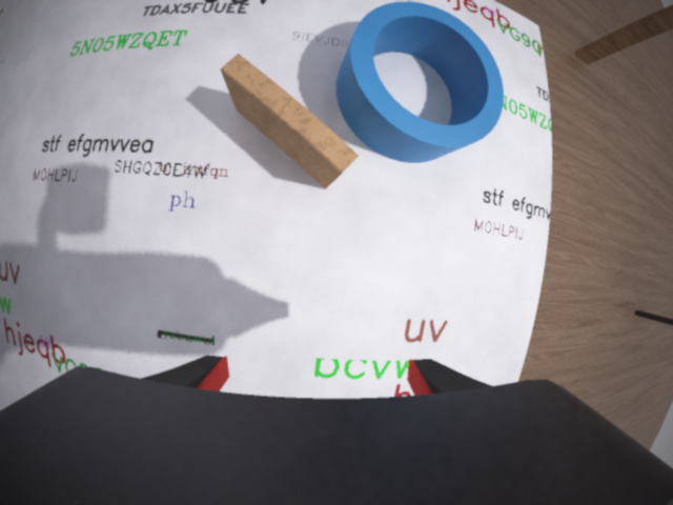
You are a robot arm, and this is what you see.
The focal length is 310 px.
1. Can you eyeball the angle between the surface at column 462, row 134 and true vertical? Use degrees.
roughly 90°
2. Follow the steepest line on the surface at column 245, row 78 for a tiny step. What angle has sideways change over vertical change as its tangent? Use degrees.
roughly 89°
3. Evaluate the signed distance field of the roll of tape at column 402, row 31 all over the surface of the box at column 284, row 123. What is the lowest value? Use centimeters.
roughly 2.9 cm
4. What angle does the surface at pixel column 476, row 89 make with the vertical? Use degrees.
roughly 0°
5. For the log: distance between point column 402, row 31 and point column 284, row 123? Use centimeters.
roughly 11.3 cm
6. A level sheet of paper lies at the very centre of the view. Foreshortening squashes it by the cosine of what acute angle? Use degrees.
roughly 11°
